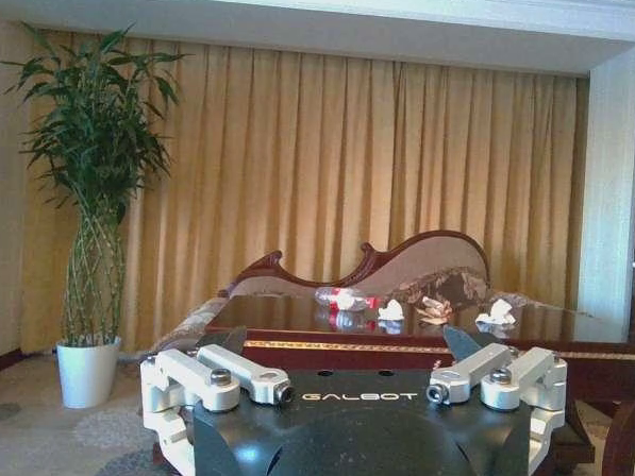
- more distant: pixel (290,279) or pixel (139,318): Pixel (139,318)
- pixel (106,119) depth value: 228 centimeters
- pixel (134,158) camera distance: 238 centimeters
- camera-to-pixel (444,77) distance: 322 centimeters
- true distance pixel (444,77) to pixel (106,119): 240 centimeters
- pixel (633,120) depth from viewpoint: 245 centimeters
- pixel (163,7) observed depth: 241 centimeters
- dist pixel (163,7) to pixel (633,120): 285 centimeters
